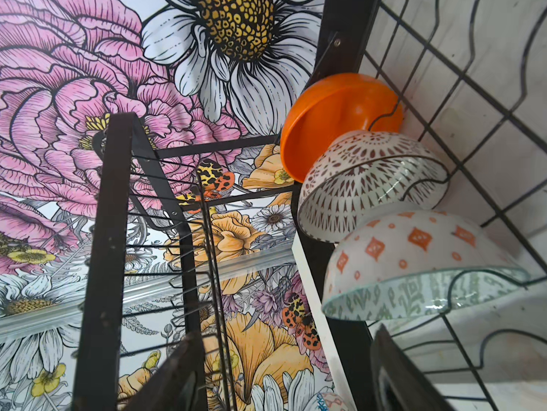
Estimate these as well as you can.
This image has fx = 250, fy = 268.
Query: Find a plain matte orange bowl. Give the pixel, then the depth in inches.
Result: [334, 121], 9.2 in
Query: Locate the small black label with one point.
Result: There isn't a small black label in this view.
